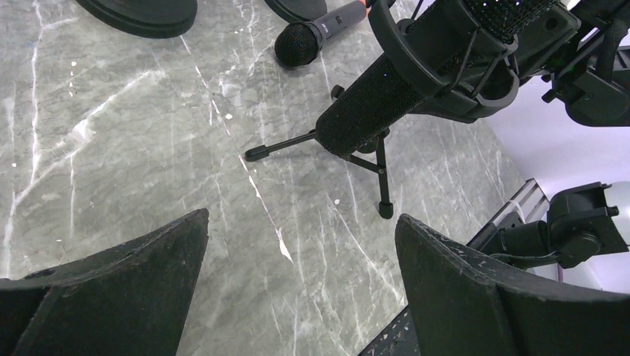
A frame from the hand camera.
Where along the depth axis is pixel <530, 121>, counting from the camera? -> approximately 67.2 cm
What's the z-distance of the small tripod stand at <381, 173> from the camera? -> approximately 34.7 cm
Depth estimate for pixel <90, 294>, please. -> approximately 7.1 cm
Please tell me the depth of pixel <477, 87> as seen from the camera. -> approximately 15.2 cm
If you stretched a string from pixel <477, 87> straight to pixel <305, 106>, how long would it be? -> approximately 25.2 cm
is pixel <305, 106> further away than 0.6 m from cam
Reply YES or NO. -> NO
